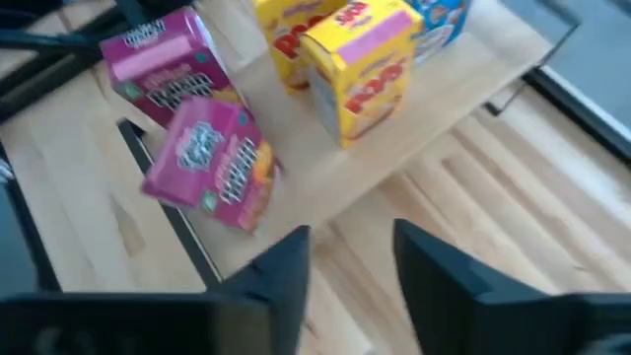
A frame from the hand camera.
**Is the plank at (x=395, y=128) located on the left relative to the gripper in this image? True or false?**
False.

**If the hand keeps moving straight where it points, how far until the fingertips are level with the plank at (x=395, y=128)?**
~21.9 cm.

